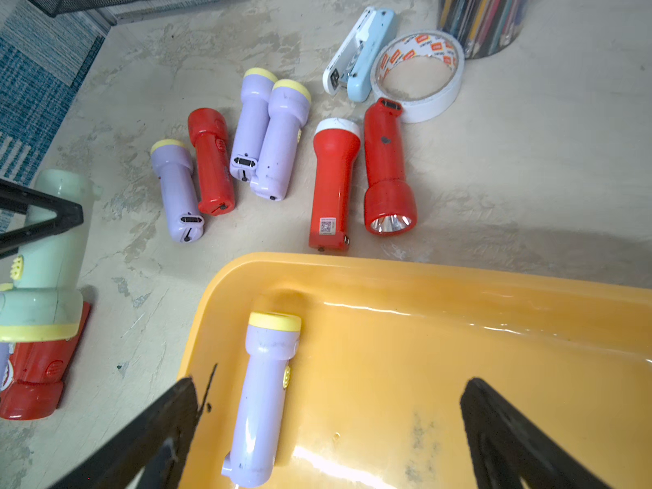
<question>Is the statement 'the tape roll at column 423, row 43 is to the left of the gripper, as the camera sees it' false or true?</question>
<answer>false</answer>
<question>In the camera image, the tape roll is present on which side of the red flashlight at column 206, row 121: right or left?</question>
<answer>right</answer>
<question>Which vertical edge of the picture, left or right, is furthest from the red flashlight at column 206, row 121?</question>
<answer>right</answer>
